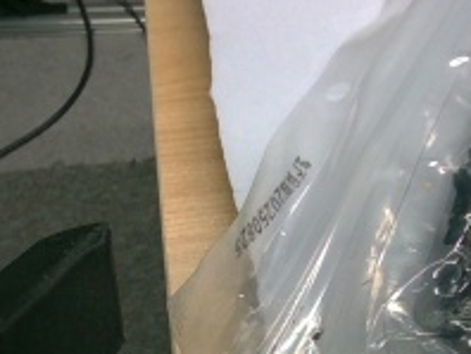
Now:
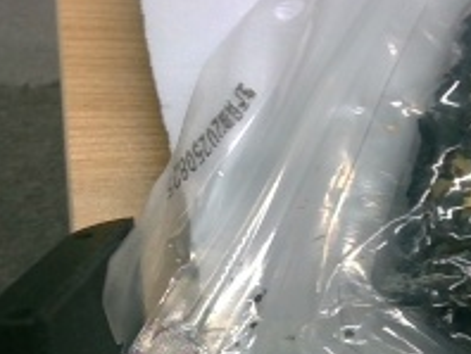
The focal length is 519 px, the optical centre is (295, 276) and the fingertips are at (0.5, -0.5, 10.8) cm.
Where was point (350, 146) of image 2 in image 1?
[392, 203]
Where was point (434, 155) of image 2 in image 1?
[467, 206]
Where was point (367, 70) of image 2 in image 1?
[406, 136]
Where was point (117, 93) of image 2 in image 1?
[201, 181]
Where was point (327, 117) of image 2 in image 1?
[371, 180]
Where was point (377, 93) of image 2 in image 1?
[415, 156]
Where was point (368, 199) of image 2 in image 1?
[409, 247]
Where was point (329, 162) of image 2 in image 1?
[374, 219]
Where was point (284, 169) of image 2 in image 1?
[336, 227]
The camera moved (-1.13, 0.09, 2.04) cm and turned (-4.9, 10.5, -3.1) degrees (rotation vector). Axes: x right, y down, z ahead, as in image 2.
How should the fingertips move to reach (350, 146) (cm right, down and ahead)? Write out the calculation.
In image 1: (392, 203)
Lens distortion: small
Corrected for the turn = (392, 203) rotated by (4.9, -10.5, 3.1) degrees = (301, 162)
Parallax in x = 301 − 350 = -49 px
Pixels from centre = 301 − 295 = 6 px
Depth = (focal length × move right − pixels from centre × move ahead) ÷ parallax = (519 × (-1.13) − 6 × 2.04) ÷ (-49) = (-586.47 − 12.24) ÷ (-49) = -598.71 ÷ (-49) = 12.2 cm
Right of the camera = (x − centre x) × depth ÷ focal length = (350 − 295) × 12.2 ÷ 519 = 1.3 cm
Down from the camera = (y − centre y) × depth ÷ focal length = (146 − 276) × 12.2 ÷ 519 = -3.1 cm
Offset = (right, down, depth) − fingertips = (1.3, -3.1, 12.2) − (0.5, -0.5, 10.8) = (0.8, -2.6, 1.4) cm
Would the fingertips close on that exact spot? no
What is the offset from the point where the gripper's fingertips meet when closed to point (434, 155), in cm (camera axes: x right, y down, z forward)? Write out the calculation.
In image 1: (467, 206)
Lens distortion: small
Corrected for the turn = (467, 206) rotated by (4.9, -10.5, 3.1) degrees = (373, 171)
Parallax in x = 373 − 434 = -61 px
Pixels from centre = 373 − 295 = 78 px
Depth = (focal length × move right − pixels from centre × move ahead) ÷ parallax = (519 × (-1.13) − 78 × 2.04) ÷ (-61) = (-586.47 − 159.12) ÷ (-61) = -745.59 ÷ (-61) = 12.2 cm
Right of the camera = (x − centre x) × depth ÷ focal length = (434 − 295) × 12.2 ÷ 519 = 3.3 cm
Down from the camera = (y − centre y) × depth ÷ focal length = (155 − 276) × 12.2 ÷ 519 = -2.8 cm
Offset = (right, down, depth) − fingertips = (3.3, -2.8, 12.2) − (0.5, -0.5, 10.8) = (2.8, -2.3, 1.4) cm
Would the fingertips close on that exact spot? no
